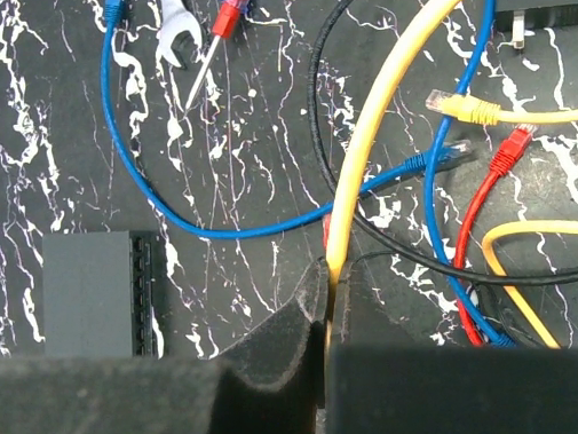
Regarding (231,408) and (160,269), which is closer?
(231,408)

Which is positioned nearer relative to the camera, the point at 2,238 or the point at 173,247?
the point at 173,247

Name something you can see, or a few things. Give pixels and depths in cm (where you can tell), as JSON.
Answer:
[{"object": "wrench", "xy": [176, 24], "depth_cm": 42.9}, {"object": "yellow cable", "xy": [374, 104]}, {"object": "switch", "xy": [94, 293], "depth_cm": 44.4}]

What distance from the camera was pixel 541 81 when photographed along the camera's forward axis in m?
0.302

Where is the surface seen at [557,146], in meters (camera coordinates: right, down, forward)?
(0.173, -0.046, 0.297)

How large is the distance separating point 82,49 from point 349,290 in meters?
0.459

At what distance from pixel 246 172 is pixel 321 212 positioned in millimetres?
79

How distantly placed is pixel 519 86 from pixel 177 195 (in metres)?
0.283

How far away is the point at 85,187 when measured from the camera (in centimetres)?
48.7

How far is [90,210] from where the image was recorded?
19.02 inches

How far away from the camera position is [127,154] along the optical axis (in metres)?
0.463

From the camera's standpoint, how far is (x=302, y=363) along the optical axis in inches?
3.07

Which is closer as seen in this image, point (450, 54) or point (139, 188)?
point (450, 54)

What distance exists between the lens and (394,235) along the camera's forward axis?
1.142 ft

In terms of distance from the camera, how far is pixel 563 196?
0.295 meters

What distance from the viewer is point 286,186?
1.278ft

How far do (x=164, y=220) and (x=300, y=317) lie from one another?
0.361 meters

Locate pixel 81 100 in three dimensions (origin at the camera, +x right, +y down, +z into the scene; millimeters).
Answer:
(-189, -108, 490)
